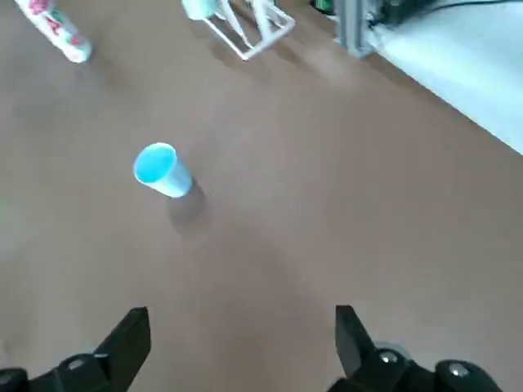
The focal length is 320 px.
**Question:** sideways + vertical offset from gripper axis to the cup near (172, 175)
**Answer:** left 5.5in, up 1.9in

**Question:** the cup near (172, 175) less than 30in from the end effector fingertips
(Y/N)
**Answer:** Y

